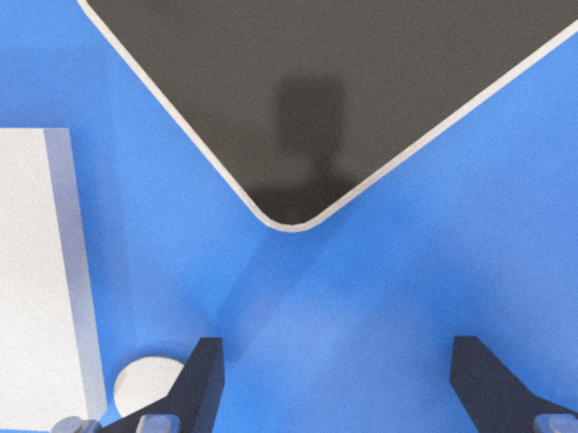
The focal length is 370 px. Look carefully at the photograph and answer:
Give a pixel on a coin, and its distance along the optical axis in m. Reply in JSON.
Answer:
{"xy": [145, 381], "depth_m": 0.097}

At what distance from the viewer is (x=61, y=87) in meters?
0.08

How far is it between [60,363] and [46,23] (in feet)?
0.25

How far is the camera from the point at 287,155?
0.244 ft

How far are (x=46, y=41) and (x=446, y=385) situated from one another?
12.4 centimetres

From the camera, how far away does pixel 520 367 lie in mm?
93

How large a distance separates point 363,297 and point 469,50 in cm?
5.7

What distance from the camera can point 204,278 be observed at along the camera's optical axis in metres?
0.09

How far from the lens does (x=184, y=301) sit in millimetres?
93

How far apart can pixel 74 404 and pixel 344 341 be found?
69 millimetres

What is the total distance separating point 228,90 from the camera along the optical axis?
0.236 ft

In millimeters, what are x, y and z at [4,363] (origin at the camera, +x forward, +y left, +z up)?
(90, 70, -36)

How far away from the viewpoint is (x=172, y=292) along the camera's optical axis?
0.304 ft

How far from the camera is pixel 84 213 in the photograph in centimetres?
8.9

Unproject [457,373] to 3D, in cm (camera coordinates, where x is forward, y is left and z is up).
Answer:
(8.9, -4.1, -3.8)
